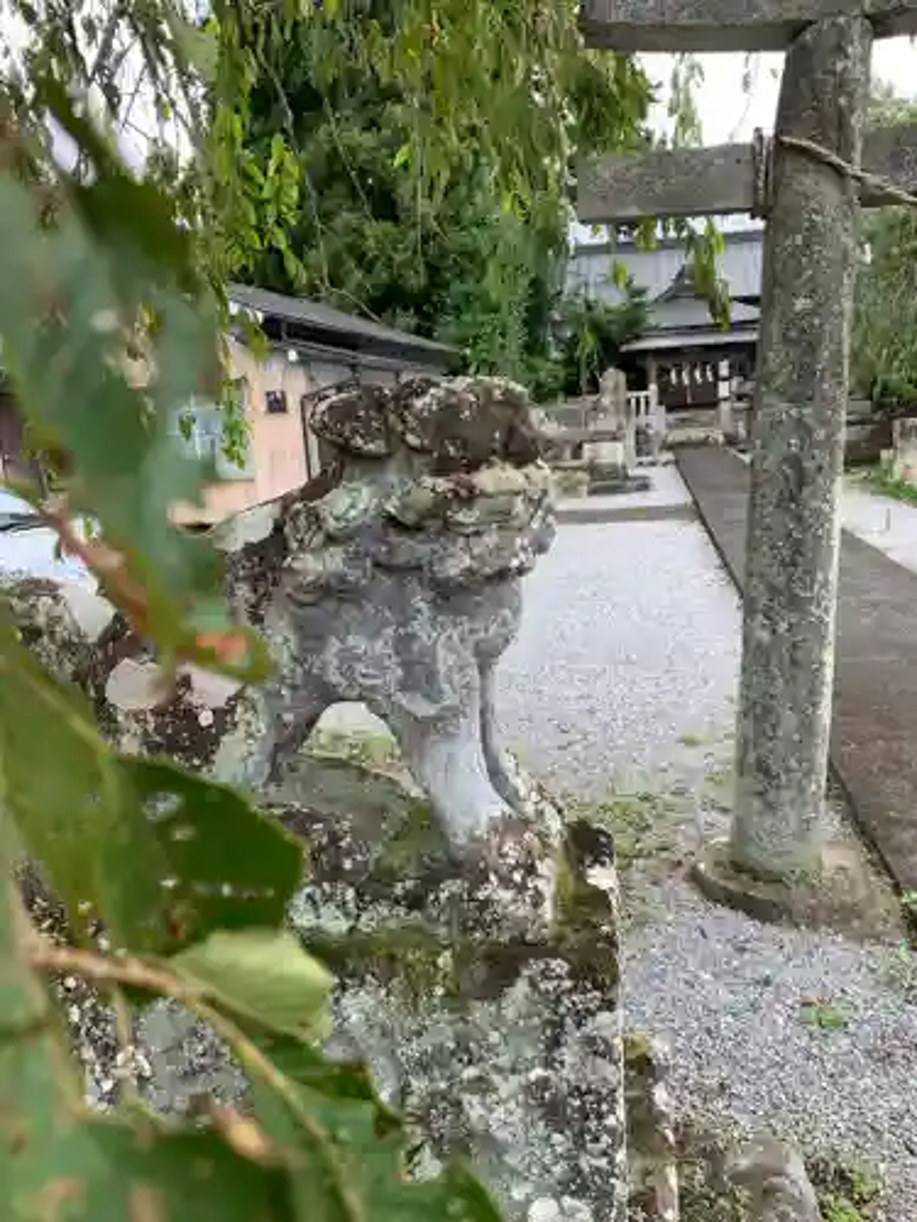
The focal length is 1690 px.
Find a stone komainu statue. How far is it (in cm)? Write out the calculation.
Location: (368, 600)
Edge pixels: (206, 766), (534, 428)
Apparent size = sqrt((534 - 206)^2 + (766 - 428)^2) = 471 px
Physical size ≈ 68.9 cm
Depth = focal length * physical size / apparent size = 1690 * 68.9 / 471 = 247.2 cm
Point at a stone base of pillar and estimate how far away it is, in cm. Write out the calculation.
Location: (803, 895)
Edge pixels: (693, 876), (896, 905)
Apparent size = sqrt((896 - 693)^2 + (905 - 876)^2) = 205 px
Physical size ≈ 52.2 cm
Depth = focal length * physical size / apparent size = 1690 * 52.2 / 205 = 430.3 cm
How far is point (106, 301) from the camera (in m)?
1.129
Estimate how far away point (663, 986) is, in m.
3.974
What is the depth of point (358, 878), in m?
2.466
